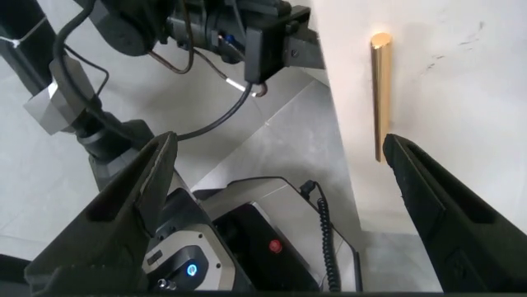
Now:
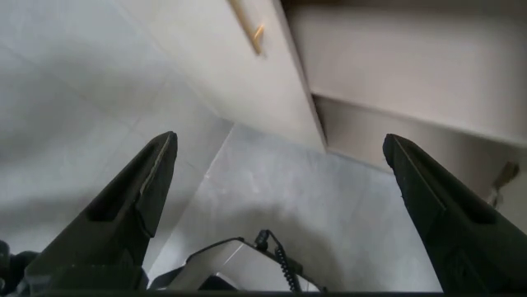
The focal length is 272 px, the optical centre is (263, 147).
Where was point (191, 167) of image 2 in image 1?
[257, 108]
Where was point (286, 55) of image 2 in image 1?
out of view
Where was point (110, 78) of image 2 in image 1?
out of view
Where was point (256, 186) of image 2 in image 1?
[312, 147]
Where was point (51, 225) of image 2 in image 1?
[129, 109]
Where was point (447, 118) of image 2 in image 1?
out of view
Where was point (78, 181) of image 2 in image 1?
[161, 78]
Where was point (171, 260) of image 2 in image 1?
[211, 187]
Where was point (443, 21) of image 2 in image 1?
out of view
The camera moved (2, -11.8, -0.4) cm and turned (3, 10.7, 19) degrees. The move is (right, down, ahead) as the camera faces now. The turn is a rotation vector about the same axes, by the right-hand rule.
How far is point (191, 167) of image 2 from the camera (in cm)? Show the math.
Same point in image 1: (257, 108)
Lens distortion: small
Corrected for the turn = (257, 108) rotated by (-3, -10.7, -19) degrees = (196, 134)
Shift in y = 134 − 167 = -33 px
Pixels from centre = 134 − 147 = -13 px
Depth = (focal length × move down − pixels from centre × move ahead) ÷ shift = (272 × (-11.8) − (-13) × (-0.4)) ÷ (-33) = (-3209.6 − 5.2) ÷ (-33) = -3214.8 ÷ (-33) = 97.4 cm
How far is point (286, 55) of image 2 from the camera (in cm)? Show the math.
Same point in image 1: out of view, so can't triangulate
Estimated depth ≈ 44.8 cm
